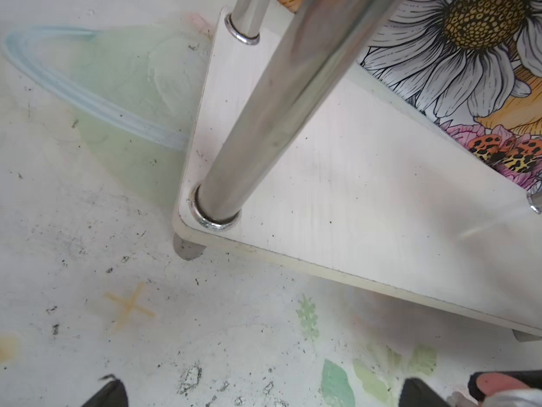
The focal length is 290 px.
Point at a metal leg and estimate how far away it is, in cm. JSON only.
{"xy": [344, 12], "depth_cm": 7.3}
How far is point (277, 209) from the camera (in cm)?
19.0
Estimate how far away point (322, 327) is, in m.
0.25
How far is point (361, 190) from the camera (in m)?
0.24
